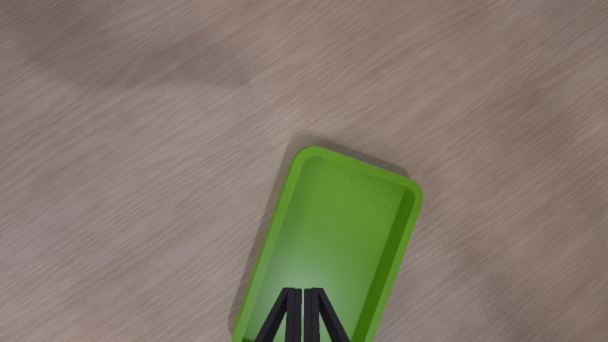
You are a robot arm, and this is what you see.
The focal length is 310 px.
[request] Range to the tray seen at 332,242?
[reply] 21.2 cm
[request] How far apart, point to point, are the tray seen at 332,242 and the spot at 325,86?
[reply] 10.3 cm
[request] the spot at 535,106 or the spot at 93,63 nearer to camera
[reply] The spot at 93,63
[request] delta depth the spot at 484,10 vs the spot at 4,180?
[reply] 3.7 cm
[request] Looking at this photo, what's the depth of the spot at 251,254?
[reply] 20.7 cm
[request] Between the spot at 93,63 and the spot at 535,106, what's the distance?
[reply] 29.5 cm
